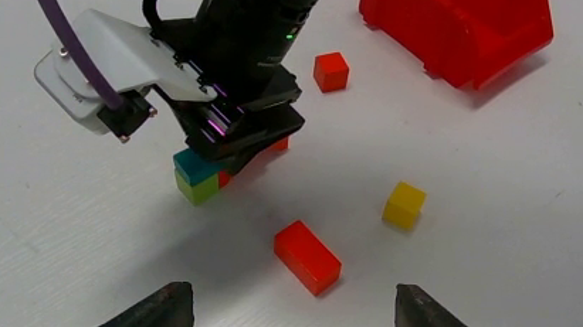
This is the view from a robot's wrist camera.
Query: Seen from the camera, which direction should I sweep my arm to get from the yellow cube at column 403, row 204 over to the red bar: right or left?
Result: left
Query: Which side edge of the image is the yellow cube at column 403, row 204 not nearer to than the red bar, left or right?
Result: left
